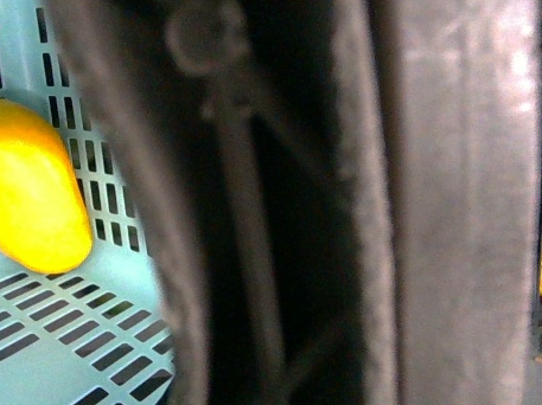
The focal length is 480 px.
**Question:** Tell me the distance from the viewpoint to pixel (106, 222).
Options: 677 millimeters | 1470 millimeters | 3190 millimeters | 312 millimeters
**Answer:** 312 millimeters

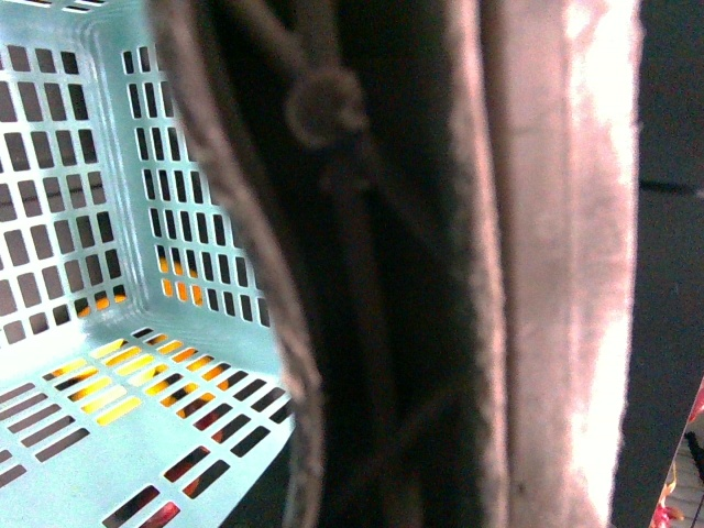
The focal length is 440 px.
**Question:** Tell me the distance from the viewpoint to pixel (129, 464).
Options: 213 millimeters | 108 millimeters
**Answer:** 213 millimeters

